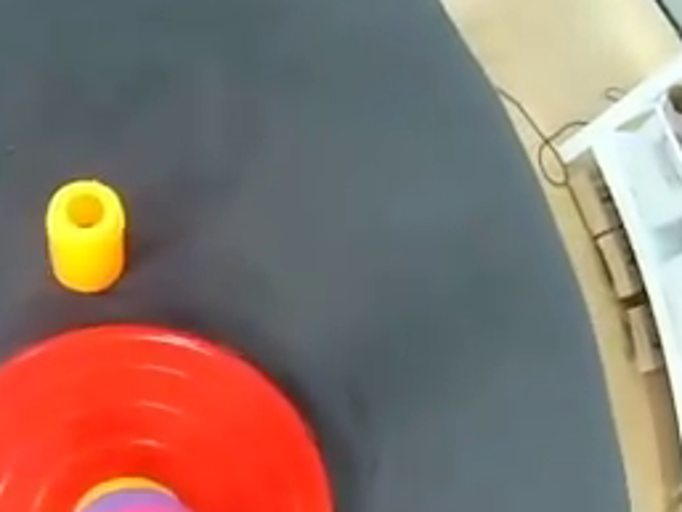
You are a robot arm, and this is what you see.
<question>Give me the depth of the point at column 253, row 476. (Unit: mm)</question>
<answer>202 millimetres</answer>
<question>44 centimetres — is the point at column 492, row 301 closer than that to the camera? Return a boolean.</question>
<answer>True</answer>
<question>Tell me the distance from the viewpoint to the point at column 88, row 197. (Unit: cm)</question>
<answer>18.9 centimetres</answer>
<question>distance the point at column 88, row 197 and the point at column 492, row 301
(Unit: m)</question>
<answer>0.209 metres</answer>
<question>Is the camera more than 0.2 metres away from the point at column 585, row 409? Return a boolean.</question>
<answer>True</answer>
